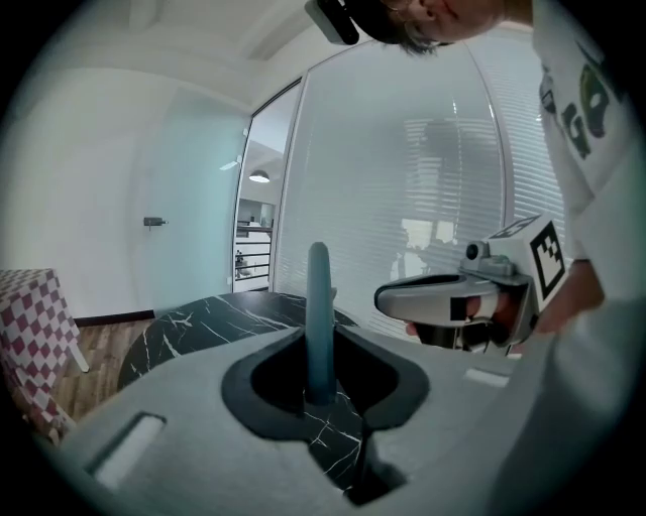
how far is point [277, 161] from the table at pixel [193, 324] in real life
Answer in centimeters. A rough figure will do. 288 cm
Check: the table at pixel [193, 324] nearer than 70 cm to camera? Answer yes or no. yes
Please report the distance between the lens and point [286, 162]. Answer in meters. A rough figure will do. 0.90 m
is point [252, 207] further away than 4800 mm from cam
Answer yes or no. no
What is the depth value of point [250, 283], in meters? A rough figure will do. 2.20 m
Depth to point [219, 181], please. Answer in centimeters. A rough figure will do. 131 cm
